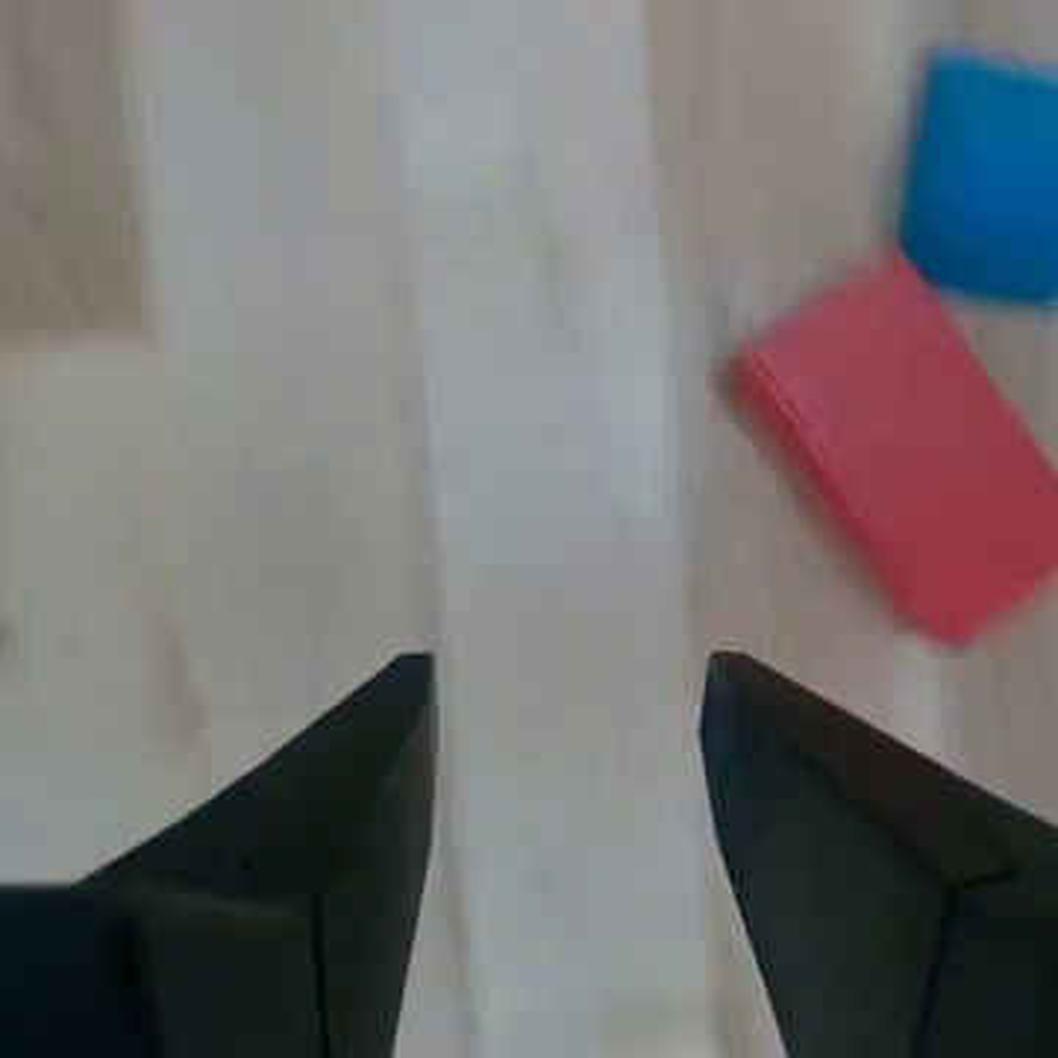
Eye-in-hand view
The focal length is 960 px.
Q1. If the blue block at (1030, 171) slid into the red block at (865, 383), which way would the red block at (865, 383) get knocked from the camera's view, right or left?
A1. left

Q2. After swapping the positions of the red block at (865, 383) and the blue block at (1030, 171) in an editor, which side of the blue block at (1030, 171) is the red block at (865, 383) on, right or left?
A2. right

